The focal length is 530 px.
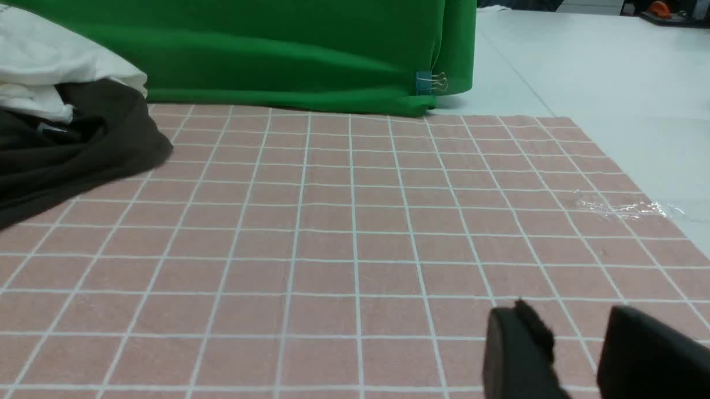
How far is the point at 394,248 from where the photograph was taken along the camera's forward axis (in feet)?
1.41

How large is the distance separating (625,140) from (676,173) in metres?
0.08

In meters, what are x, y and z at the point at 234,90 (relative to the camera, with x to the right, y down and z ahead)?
(-0.148, -0.134, 0.657)

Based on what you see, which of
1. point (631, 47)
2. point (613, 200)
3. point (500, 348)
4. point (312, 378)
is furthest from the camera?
point (631, 47)

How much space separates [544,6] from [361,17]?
2.940 feet

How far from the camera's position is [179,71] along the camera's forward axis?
64.6 centimetres

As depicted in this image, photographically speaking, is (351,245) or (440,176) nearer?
(351,245)

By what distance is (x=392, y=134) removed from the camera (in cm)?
61.6

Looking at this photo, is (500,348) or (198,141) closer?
(500,348)

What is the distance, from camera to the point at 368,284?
39.2 centimetres

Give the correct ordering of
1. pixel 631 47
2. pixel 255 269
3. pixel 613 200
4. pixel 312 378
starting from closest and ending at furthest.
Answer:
1. pixel 312 378
2. pixel 255 269
3. pixel 613 200
4. pixel 631 47

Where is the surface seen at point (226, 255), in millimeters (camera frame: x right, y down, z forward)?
(-100, 44, 414)

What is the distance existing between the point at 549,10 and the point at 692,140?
813mm

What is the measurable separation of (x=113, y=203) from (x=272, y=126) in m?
0.21

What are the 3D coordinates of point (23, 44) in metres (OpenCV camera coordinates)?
(-0.321, -0.150, 0.524)

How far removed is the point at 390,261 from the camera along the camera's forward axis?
0.42 m

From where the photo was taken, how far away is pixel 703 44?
3.451 feet

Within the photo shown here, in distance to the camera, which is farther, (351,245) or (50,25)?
(50,25)

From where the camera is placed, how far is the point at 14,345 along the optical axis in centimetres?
33.0

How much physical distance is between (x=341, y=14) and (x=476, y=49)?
1.356ft

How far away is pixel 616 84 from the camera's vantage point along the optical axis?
31.49 inches

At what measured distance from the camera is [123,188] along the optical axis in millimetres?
495

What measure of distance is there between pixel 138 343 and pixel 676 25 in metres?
1.33
